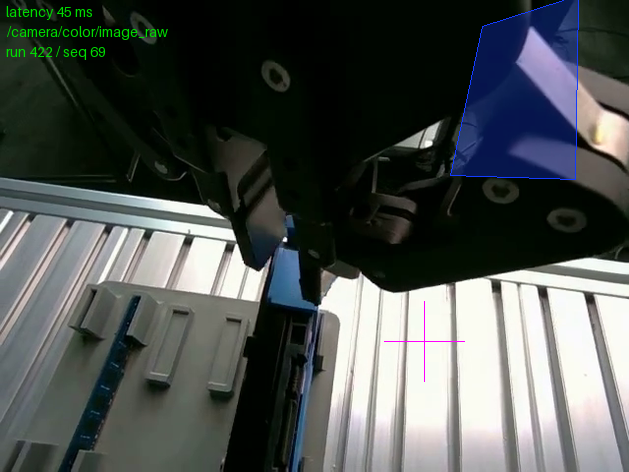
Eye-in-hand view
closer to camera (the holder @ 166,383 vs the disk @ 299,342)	The disk
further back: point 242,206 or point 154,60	Point 242,206
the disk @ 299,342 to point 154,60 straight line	113mm
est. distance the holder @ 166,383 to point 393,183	242mm
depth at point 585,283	337mm
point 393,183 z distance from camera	109mm
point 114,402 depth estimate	276mm
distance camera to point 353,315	321mm
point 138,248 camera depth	353mm
